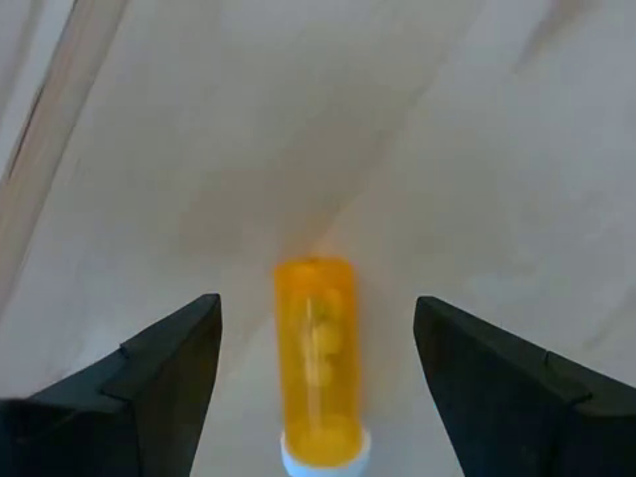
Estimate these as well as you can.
farther item, the spot at pixel (420, 414) vs the spot at pixel (565, 150): The spot at pixel (420, 414).
sensor-to-spot at pixel (584, 167) distance: 134mm.
depth at the spot at pixel (435, 81): 124mm.
the spot at pixel (402, 186) z distance from camera: 134mm.
straight-line distance the spot at pixel (420, 414) to the spot at pixel (584, 167): 100mm.
estimated depth of the spot at pixel (578, 208): 138mm.
